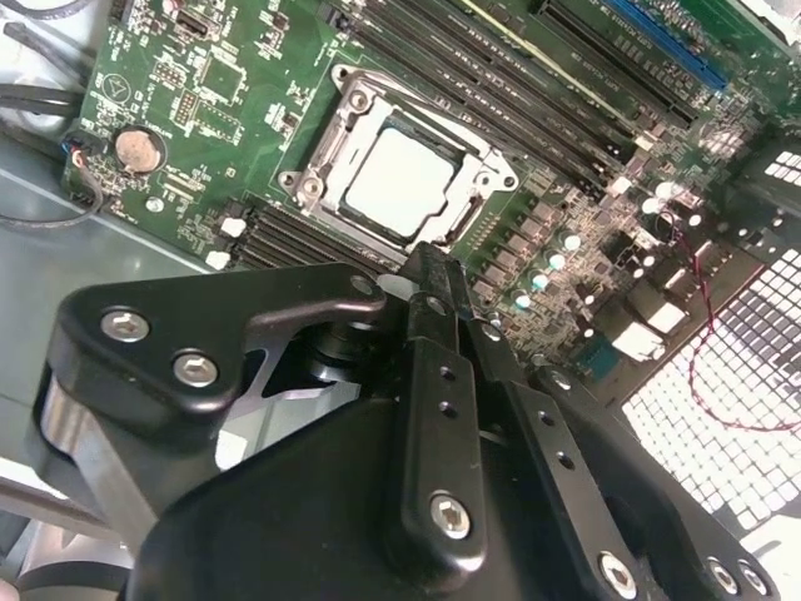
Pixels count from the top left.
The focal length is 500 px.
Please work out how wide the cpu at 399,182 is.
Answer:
44 mm
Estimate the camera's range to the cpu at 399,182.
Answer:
240 mm
